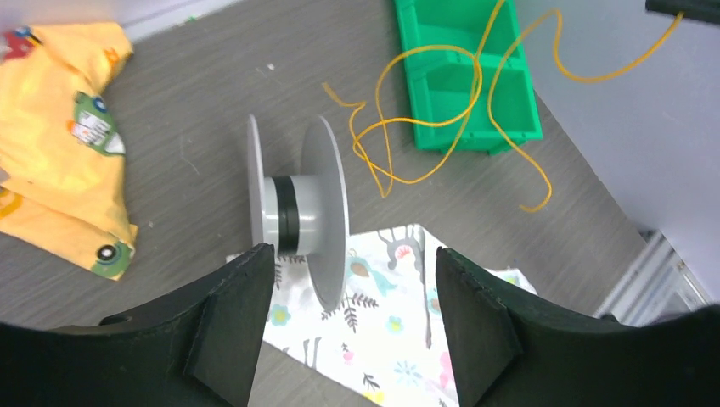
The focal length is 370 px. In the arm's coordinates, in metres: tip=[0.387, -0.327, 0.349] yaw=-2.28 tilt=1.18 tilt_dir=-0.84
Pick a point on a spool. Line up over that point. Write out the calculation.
Spool: at (298, 203)
Going straight down, the gripper lands at: (276, 293)
Error right in the picture ≈ 0.001 m
Error up in the picture ≈ 0.072 m
Picture right, in the arm's axes = (cos(yaw), sin(yaw)) = (cos(-2.28), sin(-2.28)) = (-0.651, -0.759)
Picture up, in the arm's axes = (-sin(yaw), cos(yaw)) = (0.759, -0.651)
Move = error right · picture right + error up · picture up = 0.001 · (-0.651, -0.759) + 0.072 · (0.759, -0.651) = (0.054, -0.048) m
Target = tip + move = (0.387, -0.327) + (0.054, -0.048) = (0.441, -0.375) m
Length of the move = √(0.054² + (-0.048)²) = 0.072 m
Already lined up (within 0.02 m)? 0.072 ≥ 0.02, so no
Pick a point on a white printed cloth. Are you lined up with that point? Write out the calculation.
White printed cloth: at (374, 343)
Going straight down, the gripper lands at: (276, 293)
Error right in the picture ≈ 0.125 m
Error up in the picture ≈ -0.061 m
Picture right, in the arm's axes = (cos(yaw), sin(yaw)) = (cos(-2.28), sin(-2.28)) = (-0.651, -0.759)
Picture up, in the arm's axes = (-sin(yaw), cos(yaw)) = (0.759, -0.651)
Move = error right · picture right + error up · picture up = 0.125 · (-0.651, -0.759) + (-0.061) · (0.759, -0.651) = (-0.128, -0.055) m
Target = tip + move = (0.387, -0.327) + (-0.128, -0.055) = (0.259, -0.382) m
Length of the move = √((-0.128)² + (-0.055)²) = 0.139 m
Lined up (within 0.02 m)? 0.139 ≥ 0.02, so no
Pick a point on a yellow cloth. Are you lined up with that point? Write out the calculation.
Yellow cloth: at (64, 212)
Going straight down, the gripper lands at: (276, 293)
Error right in the picture ≈ -0.221 m
Error up in the picture ≈ 0.073 m
Picture right, in the arm's axes = (cos(yaw), sin(yaw)) = (cos(-2.28), sin(-2.28)) = (-0.651, -0.759)
Picture up, in the arm's axes = (-sin(yaw), cos(yaw)) = (0.759, -0.651)
Move = error right · picture right + error up · picture up = -0.221 · (-0.651, -0.759) + 0.073 · (0.759, -0.651) = (0.199, 0.120) m
Target = tip + move = (0.387, -0.327) + (0.199, 0.120) = (0.586, -0.207) m
Length of the move = √(0.199² + 0.120²) = 0.232 m
Lined up (within 0.02 m)? 0.232 ≥ 0.02, so no
